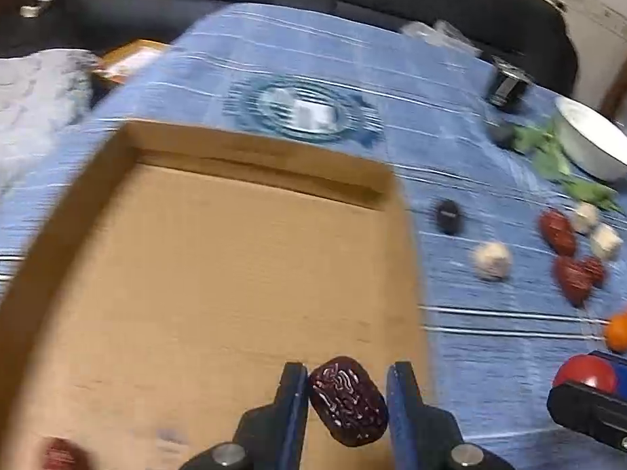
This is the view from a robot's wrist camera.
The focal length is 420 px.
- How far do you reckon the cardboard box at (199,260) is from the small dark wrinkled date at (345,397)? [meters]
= 0.152
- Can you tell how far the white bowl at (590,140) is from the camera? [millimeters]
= 421
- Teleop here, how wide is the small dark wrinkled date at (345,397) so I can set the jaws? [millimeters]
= 18
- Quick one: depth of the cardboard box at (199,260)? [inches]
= 9.1
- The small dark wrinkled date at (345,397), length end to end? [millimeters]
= 27
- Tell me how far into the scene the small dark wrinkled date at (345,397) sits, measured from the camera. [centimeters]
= 11.2
